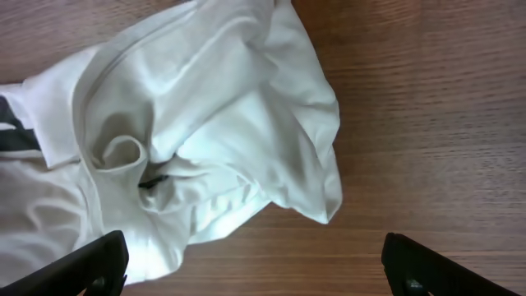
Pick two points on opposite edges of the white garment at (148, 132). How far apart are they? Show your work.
Physical size ≈ 15.9 cm
Opposite edges: (117, 35), (185, 245)
Size in the image = √((185 − 117)² + (245 − 35)²) = 221 px
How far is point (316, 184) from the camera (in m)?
0.167
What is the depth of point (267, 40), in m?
0.156
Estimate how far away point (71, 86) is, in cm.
19.0
